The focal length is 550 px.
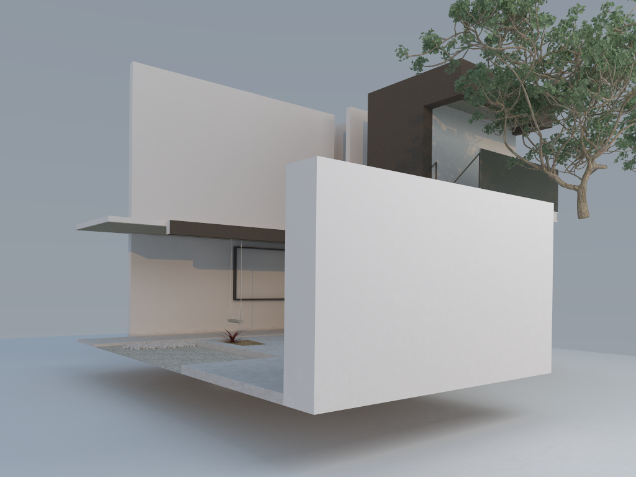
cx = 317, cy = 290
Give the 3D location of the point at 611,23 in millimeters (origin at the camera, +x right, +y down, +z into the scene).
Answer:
(4099, -3730, 7658)

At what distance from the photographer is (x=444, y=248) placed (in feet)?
20.1

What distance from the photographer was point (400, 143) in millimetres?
12476

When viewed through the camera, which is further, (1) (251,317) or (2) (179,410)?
(1) (251,317)

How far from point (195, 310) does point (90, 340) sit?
252 cm

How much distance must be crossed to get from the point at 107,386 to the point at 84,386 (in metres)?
0.40

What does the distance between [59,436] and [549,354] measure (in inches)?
252

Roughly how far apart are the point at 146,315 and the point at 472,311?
7.67m

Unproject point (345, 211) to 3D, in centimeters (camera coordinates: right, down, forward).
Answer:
(26, -75, 520)

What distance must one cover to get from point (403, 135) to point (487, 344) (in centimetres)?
709

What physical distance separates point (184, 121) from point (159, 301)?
4070 millimetres

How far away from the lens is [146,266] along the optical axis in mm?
11795

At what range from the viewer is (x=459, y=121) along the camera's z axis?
1277 centimetres

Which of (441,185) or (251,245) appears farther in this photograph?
(251,245)

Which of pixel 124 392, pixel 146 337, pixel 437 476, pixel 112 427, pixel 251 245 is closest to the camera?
pixel 437 476

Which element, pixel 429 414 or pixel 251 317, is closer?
pixel 429 414

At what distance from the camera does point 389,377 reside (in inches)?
221

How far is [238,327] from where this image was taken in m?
13.2

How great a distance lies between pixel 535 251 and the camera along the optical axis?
7332mm

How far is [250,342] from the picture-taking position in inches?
390

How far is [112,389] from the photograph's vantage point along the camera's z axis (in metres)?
9.36

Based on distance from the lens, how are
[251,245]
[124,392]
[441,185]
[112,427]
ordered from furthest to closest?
[251,245], [124,392], [112,427], [441,185]

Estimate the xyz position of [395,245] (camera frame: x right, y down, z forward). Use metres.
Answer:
(0.80, -0.47, 5.64)
